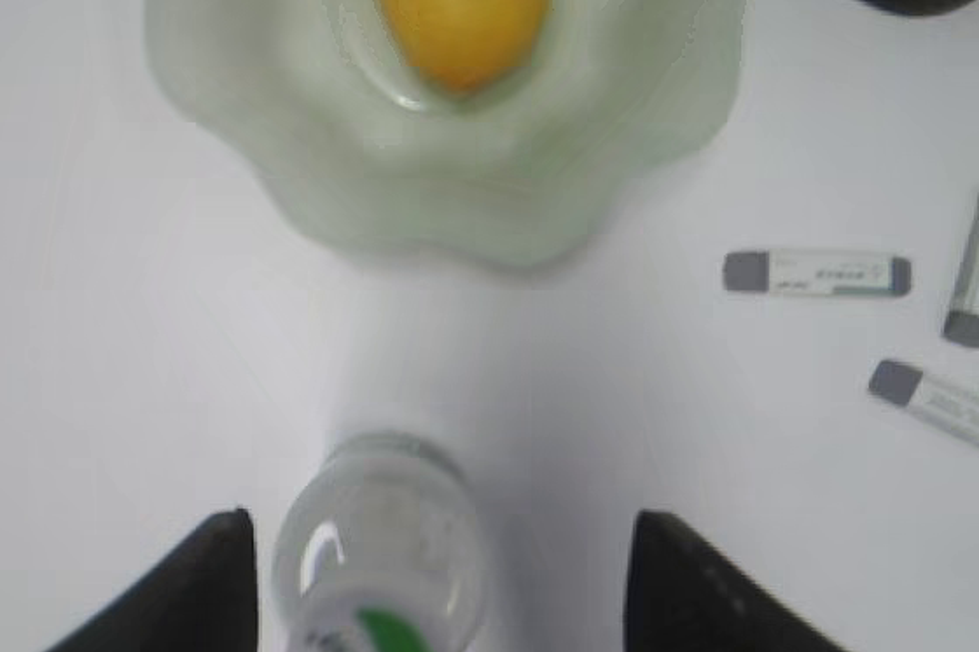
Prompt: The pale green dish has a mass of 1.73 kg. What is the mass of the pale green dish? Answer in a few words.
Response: 1.73 kg

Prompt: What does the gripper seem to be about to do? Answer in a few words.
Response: Grasp the clear bottle-like object

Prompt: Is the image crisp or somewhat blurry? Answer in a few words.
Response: Somewhat blurry

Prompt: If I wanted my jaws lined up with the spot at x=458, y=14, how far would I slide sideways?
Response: Right 0.9 cm

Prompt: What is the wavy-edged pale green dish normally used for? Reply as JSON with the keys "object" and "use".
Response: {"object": "wavy-edged pale green dish", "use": "holding or serving food"}

